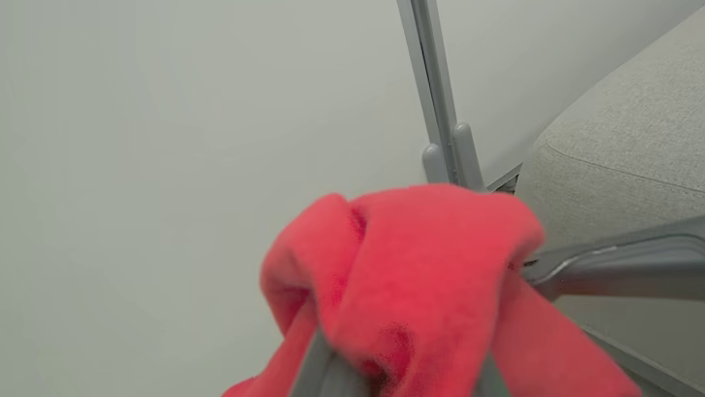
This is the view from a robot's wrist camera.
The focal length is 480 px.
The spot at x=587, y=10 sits 92.0 cm from the camera.
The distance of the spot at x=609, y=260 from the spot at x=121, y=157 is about 51.4 cm.
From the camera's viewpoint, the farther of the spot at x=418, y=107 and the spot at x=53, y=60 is the spot at x=418, y=107.
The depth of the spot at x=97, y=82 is 48.7 cm.
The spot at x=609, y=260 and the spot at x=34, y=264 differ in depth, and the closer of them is the spot at x=609, y=260.
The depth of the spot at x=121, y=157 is 51.9 cm.
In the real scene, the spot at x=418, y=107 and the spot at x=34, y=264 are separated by 52.5 cm, point to point.
